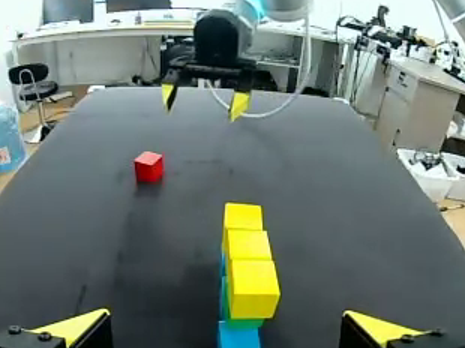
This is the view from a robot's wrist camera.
Leaving out the nearer of the blue cube seen at column 237, row 344 and the red cube seen at column 147, row 164 to the camera, is the red cube seen at column 147, row 164 the one left?

yes

If the red cube seen at column 147, row 164 rolls and bumps the yellow cube seen at column 251, row 279, does the yellow cube seen at column 251, row 279 get pushed right or left as the camera sees it?

right

Turn this photo 90° to the right: does the blue cube seen at column 237, row 344 end up above or below the red cube seen at column 147, row 164?

below

If something moved straight from the lens to each object at the same pace, which trip, to the red cube seen at column 147, row 164 or the yellow cube seen at column 251, row 279, would be slower?

the red cube

Calling sorted(objects, key=lambda o: o.y) on pixel coordinates with y pointing down, which is first, the red cube seen at column 147, row 164 or the blue cube seen at column 237, row 344?

the red cube

If the items were listed from top to bottom as they appear in the image, would the red cube seen at column 147, row 164 come after the blue cube seen at column 237, row 344?

no

